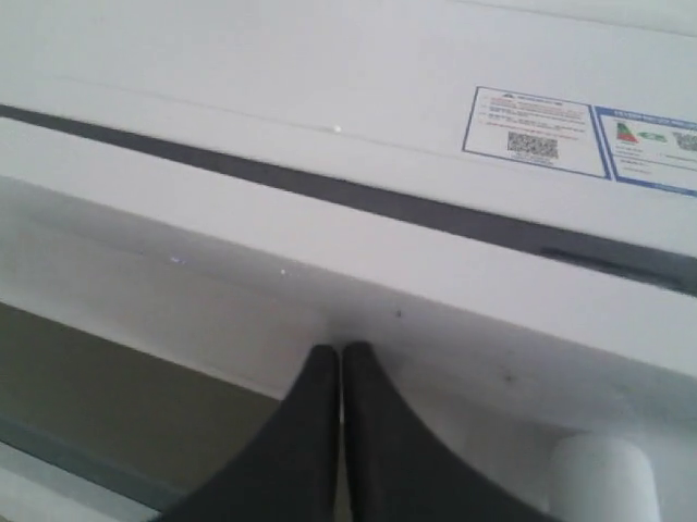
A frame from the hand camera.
(1) Tell me the distance from the camera to the surface at (414, 507). No need to be exact. Say it as you would aloud.
Solution: sixty millimetres
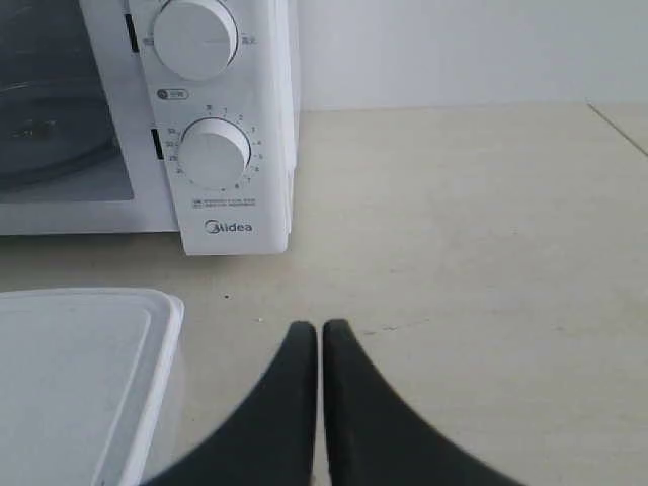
(2) Tell me the distance from the camera to the surface at (560, 173). No need to be exact. Say it as you would aloud.
Solution: five hundred thirty-eight millimetres
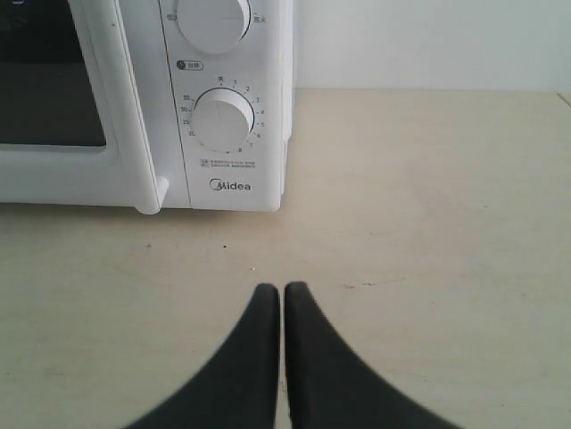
(3) Tell me the distance from the camera to the surface at (311, 344). No need to be exact. Say it as you would aloud.
Solution: eighty-four millimetres
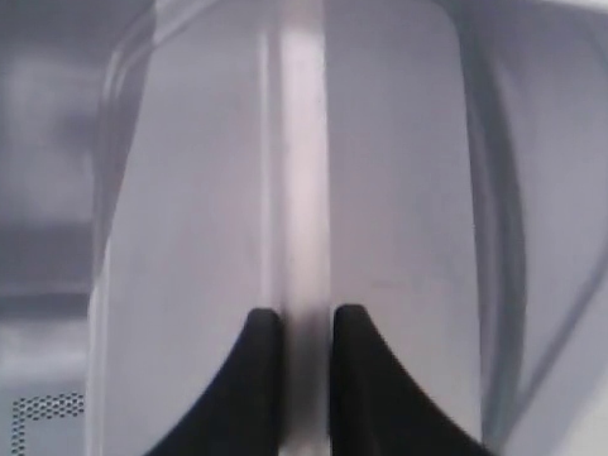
(4) Tell me the distance from the camera to the surface at (261, 327). No need to be exact. Say it as you would aloud.
Solution: one hundred six millimetres
